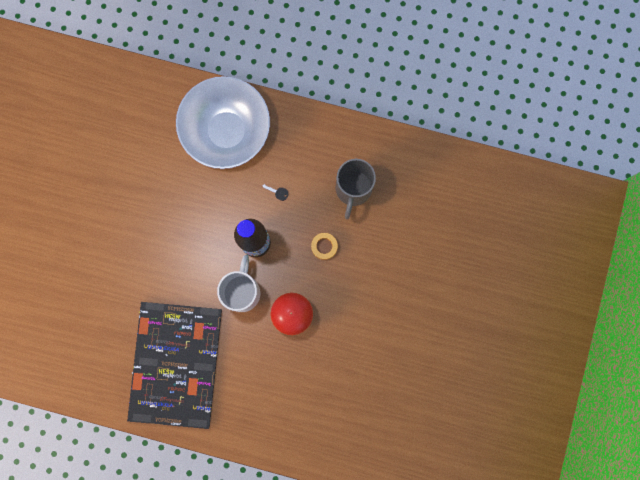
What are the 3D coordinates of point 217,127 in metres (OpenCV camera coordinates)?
(-0.208, -0.228, 1.733)

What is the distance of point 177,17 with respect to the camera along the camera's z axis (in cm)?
264.3

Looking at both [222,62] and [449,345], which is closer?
[449,345]

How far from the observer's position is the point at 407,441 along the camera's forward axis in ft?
5.47

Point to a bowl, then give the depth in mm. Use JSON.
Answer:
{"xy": [222, 122], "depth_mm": 1734}

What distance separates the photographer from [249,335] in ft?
5.55

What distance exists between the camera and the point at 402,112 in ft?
8.56

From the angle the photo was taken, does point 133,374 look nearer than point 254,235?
No

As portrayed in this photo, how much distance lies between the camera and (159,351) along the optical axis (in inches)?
65.93

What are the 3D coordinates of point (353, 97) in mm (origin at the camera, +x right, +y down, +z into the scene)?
(102, -436, 2616)

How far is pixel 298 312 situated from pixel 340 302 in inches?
4.43

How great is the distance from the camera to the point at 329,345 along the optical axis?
5.542ft

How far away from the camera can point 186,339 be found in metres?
1.68

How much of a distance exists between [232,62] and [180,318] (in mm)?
1177

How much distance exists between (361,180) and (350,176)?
0.02 metres

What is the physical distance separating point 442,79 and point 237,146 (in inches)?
42.87

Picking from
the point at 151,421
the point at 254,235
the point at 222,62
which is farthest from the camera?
the point at 222,62

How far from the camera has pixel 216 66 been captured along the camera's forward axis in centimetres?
262.6
